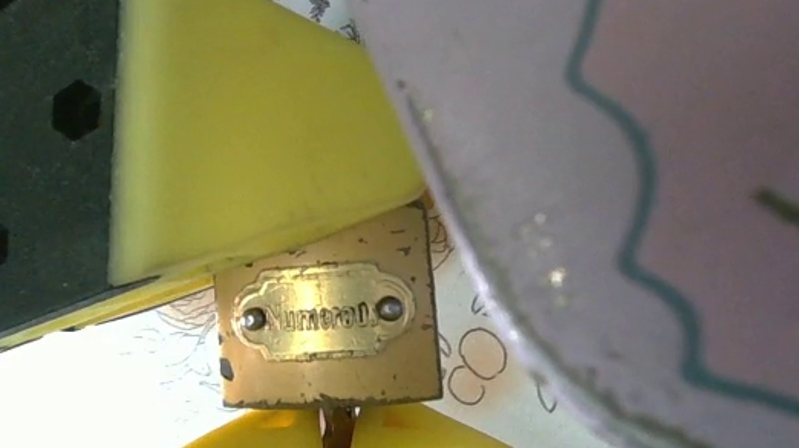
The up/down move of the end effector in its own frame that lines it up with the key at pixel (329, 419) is 1.1 centimeters up.
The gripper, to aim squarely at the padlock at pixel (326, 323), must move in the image up.
